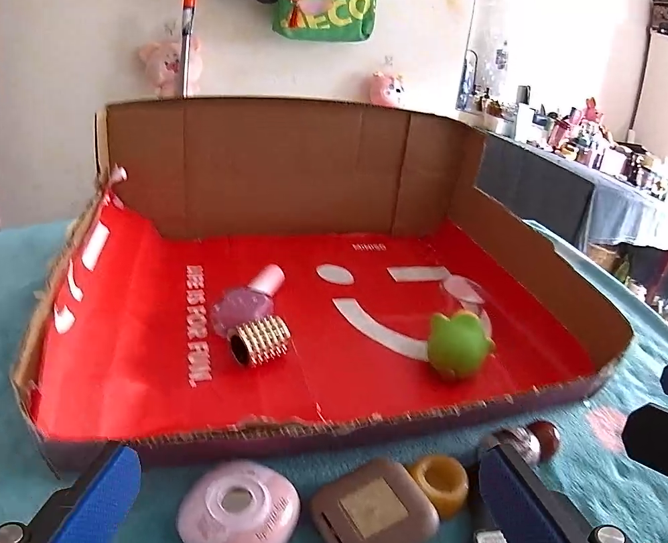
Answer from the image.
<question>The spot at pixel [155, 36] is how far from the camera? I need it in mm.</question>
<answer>approx. 1089 millimetres</answer>
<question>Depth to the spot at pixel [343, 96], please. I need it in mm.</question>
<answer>approx. 1416 millimetres</answer>
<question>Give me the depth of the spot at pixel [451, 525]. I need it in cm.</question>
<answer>approx. 17.1 centimetres</answer>
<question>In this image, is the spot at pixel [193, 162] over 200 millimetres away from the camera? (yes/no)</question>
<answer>yes</answer>
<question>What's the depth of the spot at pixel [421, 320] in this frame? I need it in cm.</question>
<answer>approx. 32.3 centimetres</answer>
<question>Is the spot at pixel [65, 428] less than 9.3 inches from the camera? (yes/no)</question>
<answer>yes</answer>
